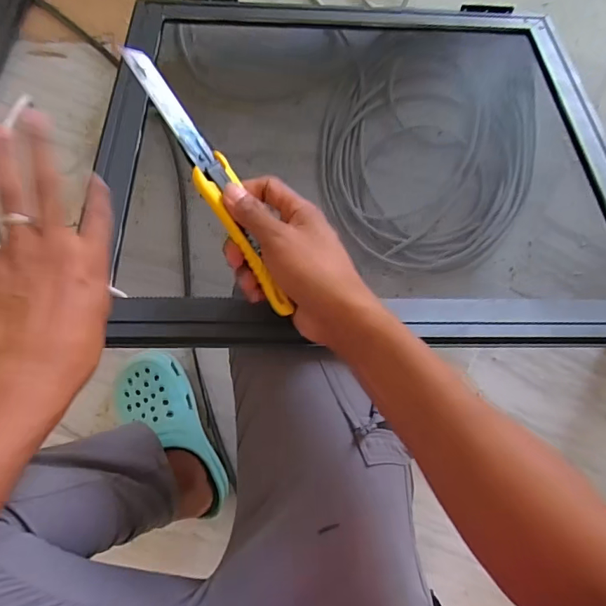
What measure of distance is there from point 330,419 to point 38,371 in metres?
0.21

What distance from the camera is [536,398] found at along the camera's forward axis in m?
0.68

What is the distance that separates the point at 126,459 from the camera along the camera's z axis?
0.51m

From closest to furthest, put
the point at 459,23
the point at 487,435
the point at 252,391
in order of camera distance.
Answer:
the point at 487,435, the point at 252,391, the point at 459,23

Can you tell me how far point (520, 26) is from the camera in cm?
61.6

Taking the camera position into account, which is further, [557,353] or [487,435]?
[557,353]

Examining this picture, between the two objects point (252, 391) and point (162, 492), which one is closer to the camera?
point (252, 391)

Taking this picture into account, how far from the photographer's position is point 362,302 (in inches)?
11.54

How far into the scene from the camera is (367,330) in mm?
292

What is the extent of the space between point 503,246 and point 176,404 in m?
0.51

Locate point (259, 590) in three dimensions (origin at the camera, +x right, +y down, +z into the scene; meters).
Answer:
(-0.036, 0.233, 0.370)

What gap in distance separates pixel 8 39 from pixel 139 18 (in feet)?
0.76

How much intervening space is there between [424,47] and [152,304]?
52.5 cm

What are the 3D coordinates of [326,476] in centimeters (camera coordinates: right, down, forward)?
(1.9, 14.1, 37.2)

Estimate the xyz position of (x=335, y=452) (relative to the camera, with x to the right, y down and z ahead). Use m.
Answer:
(0.027, 0.122, 0.373)

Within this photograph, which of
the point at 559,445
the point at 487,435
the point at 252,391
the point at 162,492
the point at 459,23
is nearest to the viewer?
the point at 487,435

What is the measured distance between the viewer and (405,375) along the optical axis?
0.29 m

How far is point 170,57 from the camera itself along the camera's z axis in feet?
2.17

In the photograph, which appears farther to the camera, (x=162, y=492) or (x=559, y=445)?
(x=559, y=445)

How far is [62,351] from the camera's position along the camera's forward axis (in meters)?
0.28

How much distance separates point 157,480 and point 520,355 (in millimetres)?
520

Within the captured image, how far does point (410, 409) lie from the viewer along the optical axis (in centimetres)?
29.1

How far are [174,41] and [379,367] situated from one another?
1.999ft
